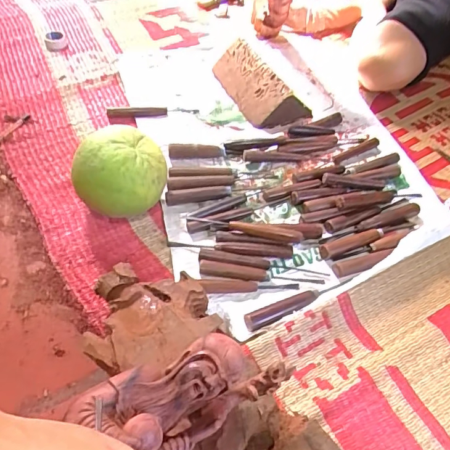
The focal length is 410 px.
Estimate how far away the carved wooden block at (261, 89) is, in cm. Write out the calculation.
Opposite edges: (236, 40), (310, 118)
Actual span ≈ 21.8 cm
Span in pixels = √((310 − 236)² + (118 − 40)²) = 108 px
Distance = focal length × actual span / span in pixels = 410 × 21.8 / 108 = 82.8 cm
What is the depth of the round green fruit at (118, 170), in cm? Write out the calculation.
Opposite edges: (70, 170), (167, 170)
Actual span ≈ 14.6 cm
Span in pixels = 167 − 70 = 97 px
Distance = focal length × actual span / span in pixels = 410 × 14.6 / 97 = 61.7 cm
